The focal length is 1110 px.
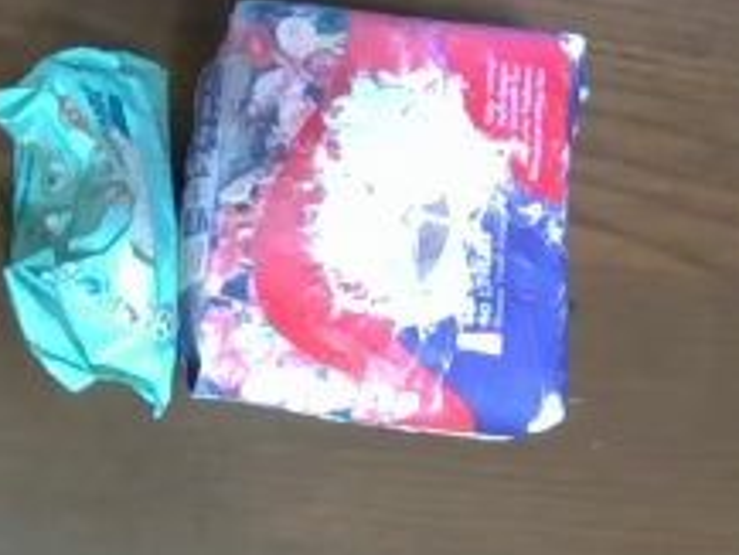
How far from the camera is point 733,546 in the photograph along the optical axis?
1.396 feet

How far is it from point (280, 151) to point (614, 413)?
0.164 metres

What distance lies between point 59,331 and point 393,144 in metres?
0.120

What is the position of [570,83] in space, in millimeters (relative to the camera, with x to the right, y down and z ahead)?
(63, -62, 383)

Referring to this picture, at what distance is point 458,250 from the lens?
354 millimetres

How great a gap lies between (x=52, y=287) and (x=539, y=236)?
15.4 cm

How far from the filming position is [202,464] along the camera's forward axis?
0.374 meters

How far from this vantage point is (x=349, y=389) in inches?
13.87

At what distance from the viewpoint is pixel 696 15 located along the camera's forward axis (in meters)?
0.478

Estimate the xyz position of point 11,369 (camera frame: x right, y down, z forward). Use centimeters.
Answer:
(-12.1, 3.1, 36.2)

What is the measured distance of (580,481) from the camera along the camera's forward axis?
1.357ft

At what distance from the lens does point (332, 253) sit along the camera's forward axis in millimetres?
346

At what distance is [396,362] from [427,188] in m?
0.055

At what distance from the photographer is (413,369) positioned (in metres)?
0.350

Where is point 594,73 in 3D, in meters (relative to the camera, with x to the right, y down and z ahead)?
(0.084, -0.078, 0.458)

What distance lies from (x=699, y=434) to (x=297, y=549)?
0.160m

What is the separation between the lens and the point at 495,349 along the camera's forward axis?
35.3 centimetres
